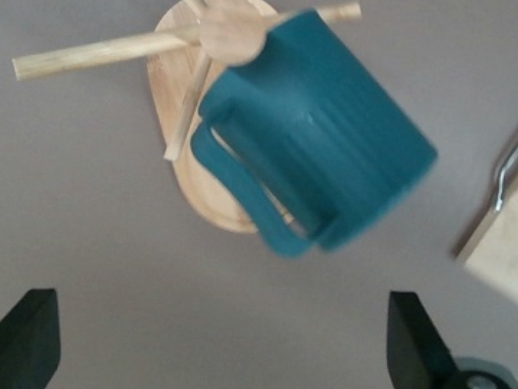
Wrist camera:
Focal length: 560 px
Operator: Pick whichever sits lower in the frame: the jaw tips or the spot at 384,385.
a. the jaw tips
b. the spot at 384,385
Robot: b
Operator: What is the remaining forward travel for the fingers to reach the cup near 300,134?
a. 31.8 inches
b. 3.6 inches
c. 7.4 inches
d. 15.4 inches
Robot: b
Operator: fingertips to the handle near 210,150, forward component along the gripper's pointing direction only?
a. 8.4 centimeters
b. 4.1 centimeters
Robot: a
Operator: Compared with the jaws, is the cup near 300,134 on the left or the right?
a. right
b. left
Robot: a
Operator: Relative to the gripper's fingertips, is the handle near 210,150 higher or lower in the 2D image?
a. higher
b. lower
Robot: a
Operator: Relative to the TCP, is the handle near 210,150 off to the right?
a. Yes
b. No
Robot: b
